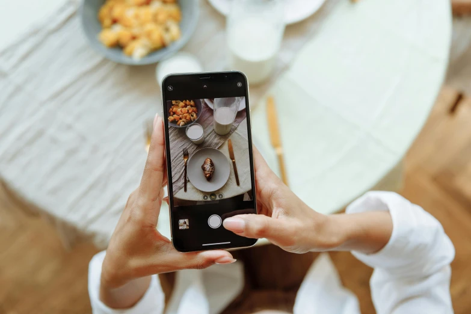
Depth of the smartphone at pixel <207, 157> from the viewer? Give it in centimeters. 44.5 cm.
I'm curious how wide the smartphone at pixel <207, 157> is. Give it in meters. 0.068 m.
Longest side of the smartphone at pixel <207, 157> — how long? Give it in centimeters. 14.3 cm.
